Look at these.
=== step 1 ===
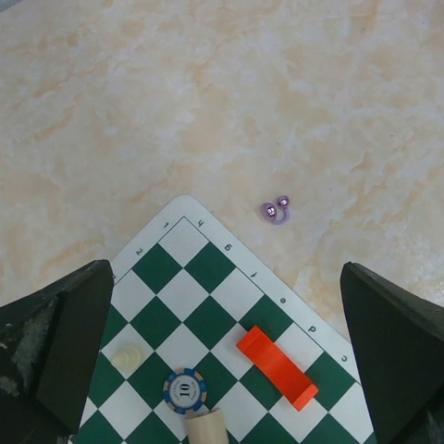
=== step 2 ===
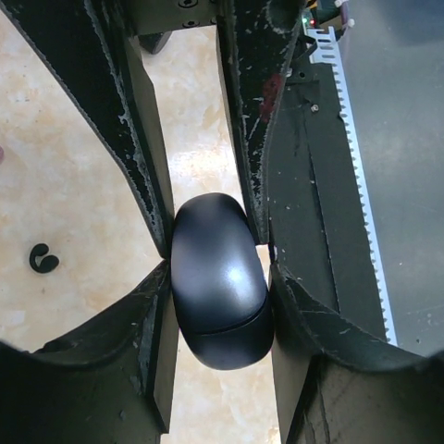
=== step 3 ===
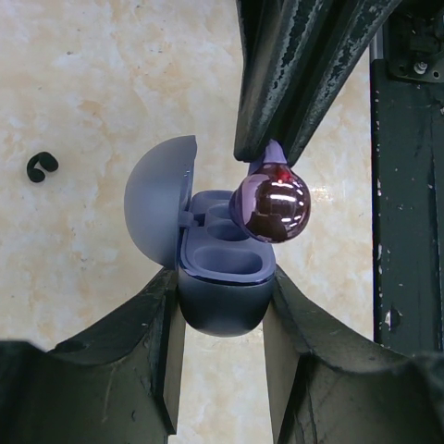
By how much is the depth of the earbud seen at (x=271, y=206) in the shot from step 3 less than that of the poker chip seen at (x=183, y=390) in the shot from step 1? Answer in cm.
27 cm

